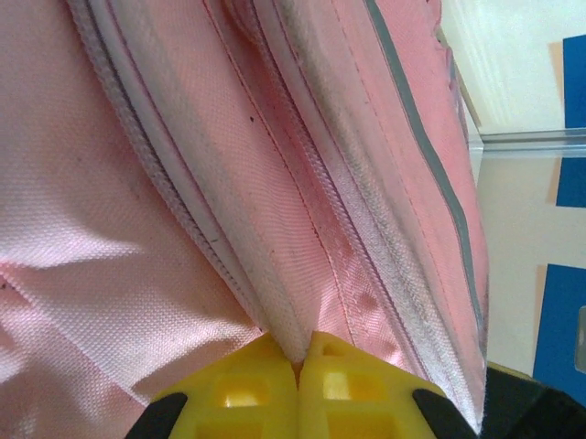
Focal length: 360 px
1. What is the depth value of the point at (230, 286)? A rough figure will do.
~3 inches
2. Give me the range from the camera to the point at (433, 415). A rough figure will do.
~2 inches
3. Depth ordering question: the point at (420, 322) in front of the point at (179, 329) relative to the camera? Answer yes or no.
no
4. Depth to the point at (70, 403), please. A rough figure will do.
~3 inches
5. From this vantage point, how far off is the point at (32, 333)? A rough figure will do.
~3 inches
